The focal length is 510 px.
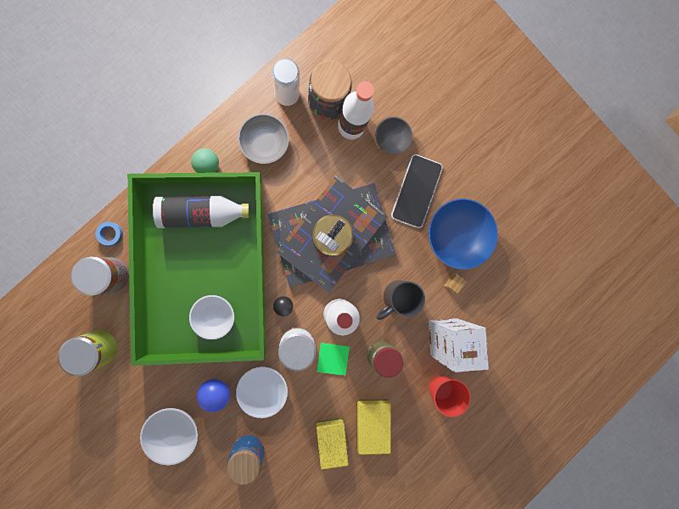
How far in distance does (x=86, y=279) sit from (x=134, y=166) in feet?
3.429

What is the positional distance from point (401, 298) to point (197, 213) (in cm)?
47.1

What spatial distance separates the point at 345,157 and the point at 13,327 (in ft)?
2.573

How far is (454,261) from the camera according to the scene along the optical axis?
3.641 ft

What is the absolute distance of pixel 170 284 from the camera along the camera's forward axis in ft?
3.534

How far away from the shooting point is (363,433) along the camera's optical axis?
3.524 ft

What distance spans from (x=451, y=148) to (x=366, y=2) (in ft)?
1.232

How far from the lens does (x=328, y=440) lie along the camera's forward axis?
3.486ft

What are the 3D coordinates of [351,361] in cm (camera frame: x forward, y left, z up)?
(110.9, -2.7, -23.5)

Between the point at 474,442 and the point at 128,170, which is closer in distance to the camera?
the point at 474,442

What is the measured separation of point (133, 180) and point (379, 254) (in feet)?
1.739

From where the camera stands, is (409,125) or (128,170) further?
(128,170)

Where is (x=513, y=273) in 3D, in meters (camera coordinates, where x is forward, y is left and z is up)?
(1.143, -0.392, -0.043)

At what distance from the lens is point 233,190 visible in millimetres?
1093

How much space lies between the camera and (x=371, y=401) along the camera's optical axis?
109.6cm

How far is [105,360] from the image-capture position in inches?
39.82

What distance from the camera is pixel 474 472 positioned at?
3.695ft

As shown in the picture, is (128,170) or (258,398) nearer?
(258,398)

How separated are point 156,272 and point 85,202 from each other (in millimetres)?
999

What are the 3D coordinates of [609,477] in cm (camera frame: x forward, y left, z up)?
(201.9, -107.8, -88.9)

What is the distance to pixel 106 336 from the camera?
1.038 metres
